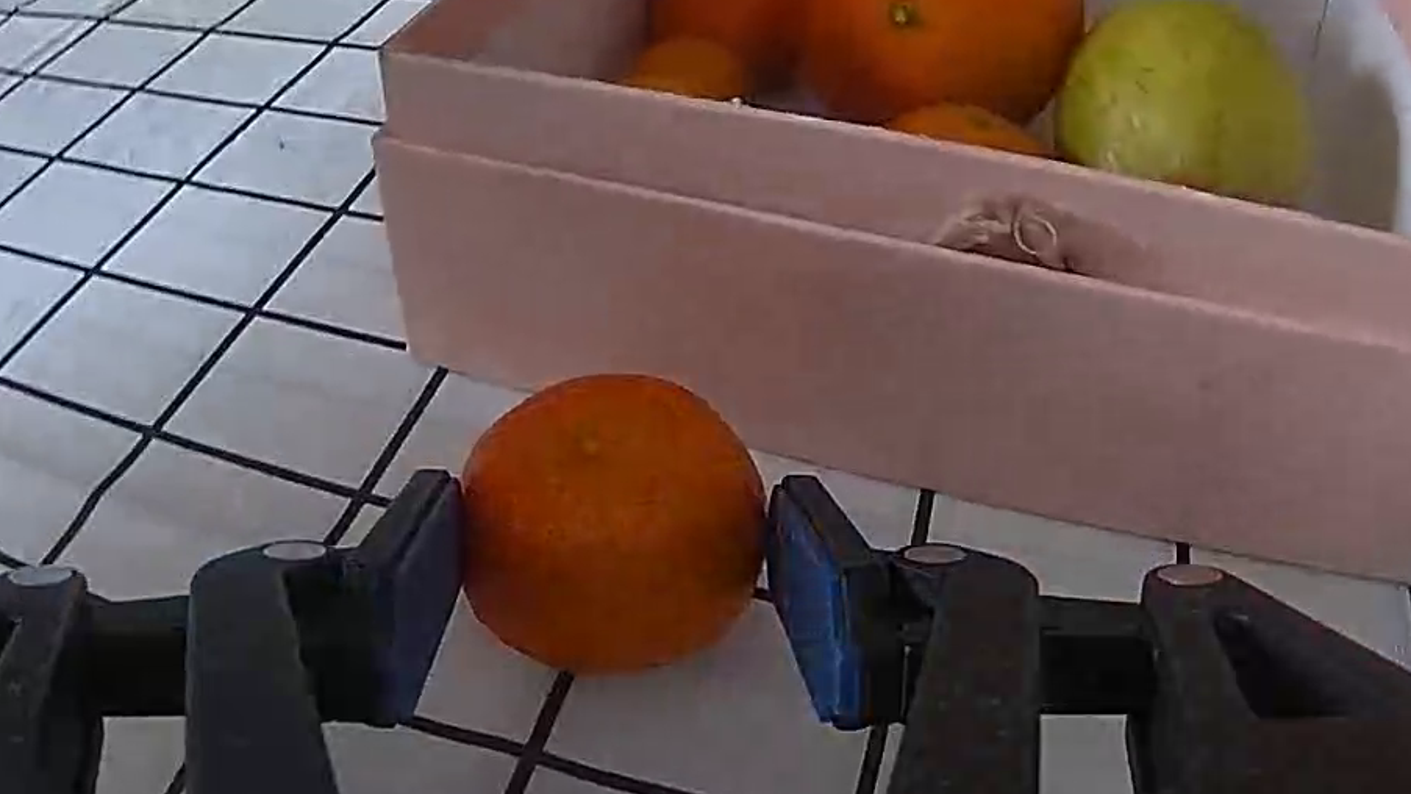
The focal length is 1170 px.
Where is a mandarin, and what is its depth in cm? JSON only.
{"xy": [611, 524], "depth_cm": 13.6}
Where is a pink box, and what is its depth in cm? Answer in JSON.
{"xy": [975, 329], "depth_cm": 17.2}
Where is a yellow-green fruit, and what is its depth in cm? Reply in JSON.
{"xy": [1186, 102], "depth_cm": 20.9}
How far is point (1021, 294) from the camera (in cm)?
16.5
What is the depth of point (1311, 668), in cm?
7.2
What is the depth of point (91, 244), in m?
0.264
